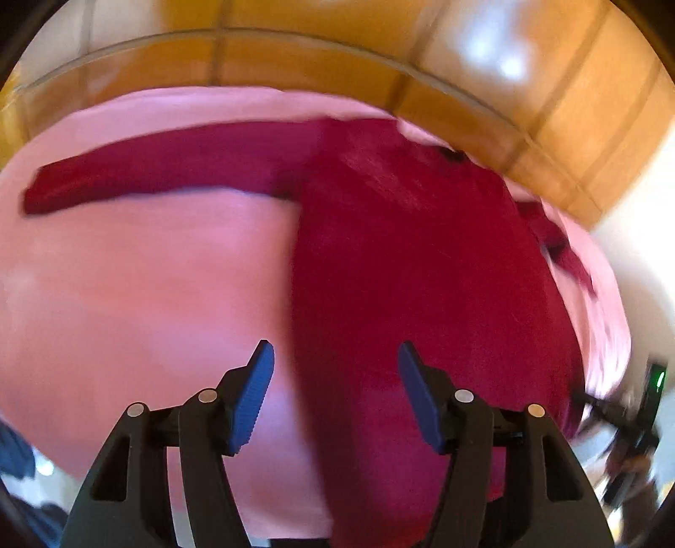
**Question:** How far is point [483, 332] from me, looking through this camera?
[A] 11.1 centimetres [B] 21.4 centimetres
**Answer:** B

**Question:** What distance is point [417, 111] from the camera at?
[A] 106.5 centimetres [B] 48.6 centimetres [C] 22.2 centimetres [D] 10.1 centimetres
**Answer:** B

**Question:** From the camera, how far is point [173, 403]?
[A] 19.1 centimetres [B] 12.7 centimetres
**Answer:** B

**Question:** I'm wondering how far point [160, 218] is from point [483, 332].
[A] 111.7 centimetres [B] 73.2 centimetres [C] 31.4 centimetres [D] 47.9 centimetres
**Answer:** C

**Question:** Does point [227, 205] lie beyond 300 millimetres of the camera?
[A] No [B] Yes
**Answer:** A

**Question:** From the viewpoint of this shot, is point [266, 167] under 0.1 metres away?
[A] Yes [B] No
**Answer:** B

